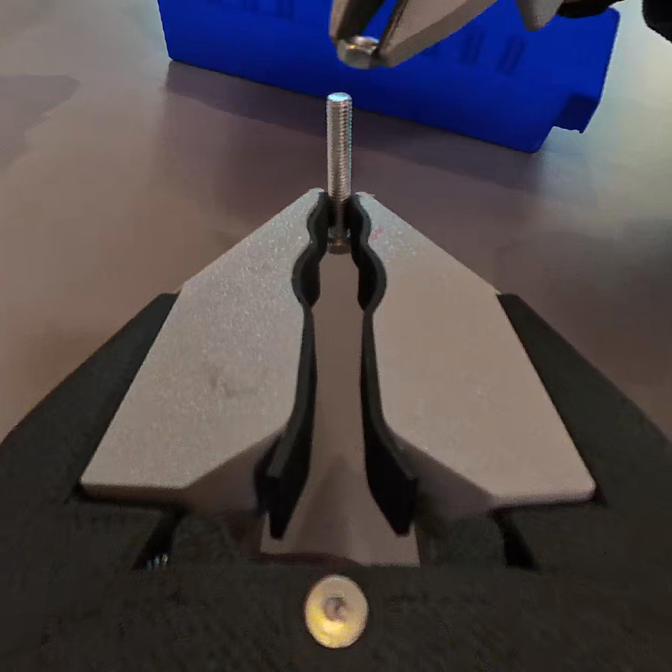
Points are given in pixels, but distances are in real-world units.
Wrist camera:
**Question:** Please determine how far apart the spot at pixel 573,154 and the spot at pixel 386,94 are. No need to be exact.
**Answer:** 14cm

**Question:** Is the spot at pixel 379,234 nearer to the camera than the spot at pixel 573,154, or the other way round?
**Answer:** the spot at pixel 379,234

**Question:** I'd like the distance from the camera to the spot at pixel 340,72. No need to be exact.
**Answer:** 32cm

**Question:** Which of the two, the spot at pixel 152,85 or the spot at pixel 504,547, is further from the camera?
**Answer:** the spot at pixel 152,85

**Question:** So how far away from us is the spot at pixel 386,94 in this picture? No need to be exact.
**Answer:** 32cm

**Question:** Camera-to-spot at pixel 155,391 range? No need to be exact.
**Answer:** 8cm

